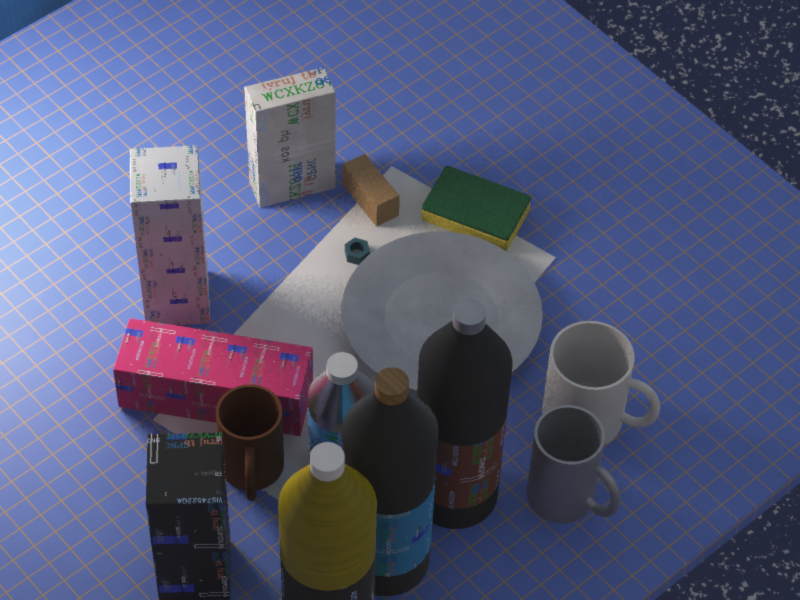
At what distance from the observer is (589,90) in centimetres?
252.5

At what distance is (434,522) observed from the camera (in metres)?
2.164

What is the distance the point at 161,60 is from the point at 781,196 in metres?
0.743

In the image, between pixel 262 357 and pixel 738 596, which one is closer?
pixel 262 357

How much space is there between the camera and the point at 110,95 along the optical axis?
2503mm

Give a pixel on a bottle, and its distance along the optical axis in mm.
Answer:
(396,475), 1937 mm

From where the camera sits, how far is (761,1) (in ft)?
12.778

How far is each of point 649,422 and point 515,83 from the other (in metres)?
0.521

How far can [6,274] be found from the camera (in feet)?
7.687

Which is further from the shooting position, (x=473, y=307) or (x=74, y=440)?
(x=74, y=440)

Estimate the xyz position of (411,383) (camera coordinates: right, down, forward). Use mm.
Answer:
(12, 88, 2248)

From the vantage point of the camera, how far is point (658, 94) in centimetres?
252.4

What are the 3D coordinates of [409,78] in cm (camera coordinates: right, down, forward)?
(1.1, -26.2, 253.0)

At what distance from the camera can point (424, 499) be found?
1.998 metres

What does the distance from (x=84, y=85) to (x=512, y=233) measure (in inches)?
21.44

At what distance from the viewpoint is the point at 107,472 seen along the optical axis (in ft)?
7.199

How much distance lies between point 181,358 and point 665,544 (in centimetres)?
52.7

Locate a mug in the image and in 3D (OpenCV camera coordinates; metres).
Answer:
(596, 366), at (0.206, 0.070, 2.243)

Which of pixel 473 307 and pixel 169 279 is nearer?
pixel 473 307
